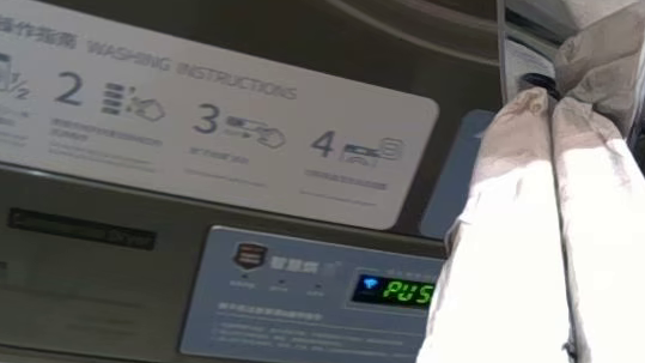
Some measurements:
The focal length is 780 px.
Input: Estimate the distance from the camera to the surface at <310, 73>. In m, please. Answer in a sentence.
Output: It's 0.43 meters away.
Input: Could you estimate how much farther the surface at <372, 360> is from the camera than the surface at <192, 203> (m)? Answer in a sentence.
Output: I'd say 0.08 meters.
Input: Can you tell how far the surface at <358, 32> is from the camera (m)? Tell me briefly.
Output: Approximately 0.42 meters.
